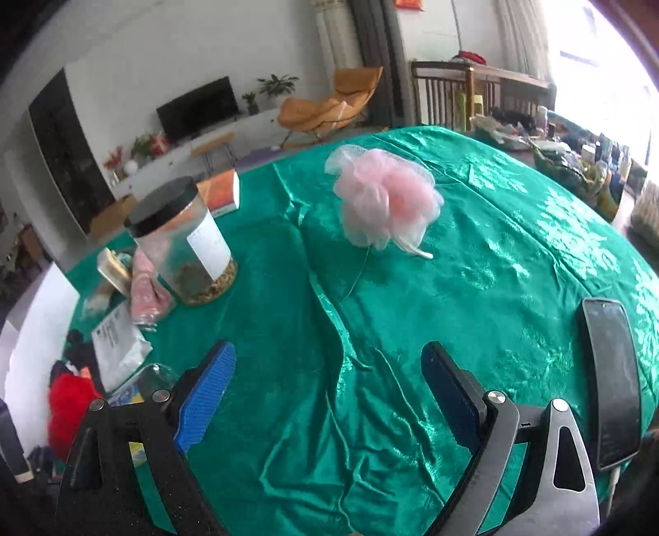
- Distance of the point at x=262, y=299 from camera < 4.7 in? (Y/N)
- N
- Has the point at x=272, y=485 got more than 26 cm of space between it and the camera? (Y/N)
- N
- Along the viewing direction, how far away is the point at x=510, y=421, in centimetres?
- 5.1 cm
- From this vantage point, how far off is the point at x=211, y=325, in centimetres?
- 22.5 cm
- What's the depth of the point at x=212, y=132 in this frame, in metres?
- 2.141 m
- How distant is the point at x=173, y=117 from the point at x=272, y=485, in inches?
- 119.8 in
